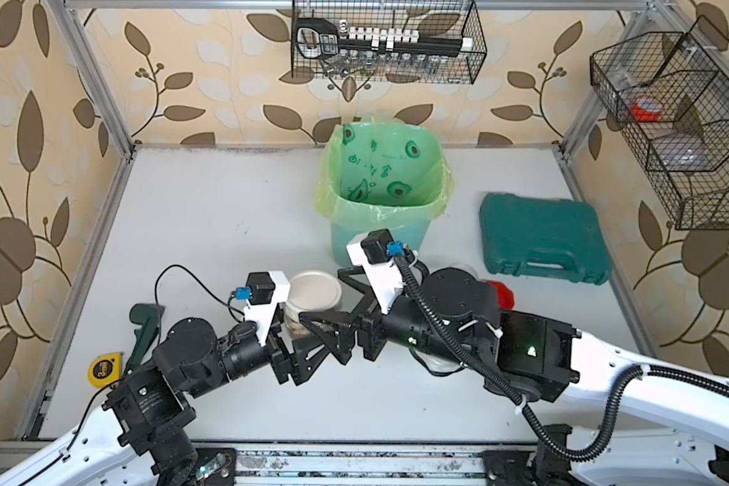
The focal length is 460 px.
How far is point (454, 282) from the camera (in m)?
0.47
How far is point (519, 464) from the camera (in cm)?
75.5
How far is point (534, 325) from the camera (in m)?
0.49
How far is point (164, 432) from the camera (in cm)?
53.7
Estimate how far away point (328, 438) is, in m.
0.79
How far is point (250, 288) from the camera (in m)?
0.56
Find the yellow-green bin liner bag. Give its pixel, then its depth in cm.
(378, 177), 100.3 cm
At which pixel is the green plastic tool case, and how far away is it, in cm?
(551, 237), 98.3 cm
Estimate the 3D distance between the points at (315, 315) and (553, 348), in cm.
25.8
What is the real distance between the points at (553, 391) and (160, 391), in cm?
43.3
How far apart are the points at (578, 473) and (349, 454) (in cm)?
34.6
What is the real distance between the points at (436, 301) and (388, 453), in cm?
46.4
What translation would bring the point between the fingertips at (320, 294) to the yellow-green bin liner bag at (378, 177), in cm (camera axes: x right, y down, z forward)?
12.5, -17.1, 38.7
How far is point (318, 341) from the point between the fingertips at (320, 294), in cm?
6.0
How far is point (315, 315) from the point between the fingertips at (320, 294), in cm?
6.2
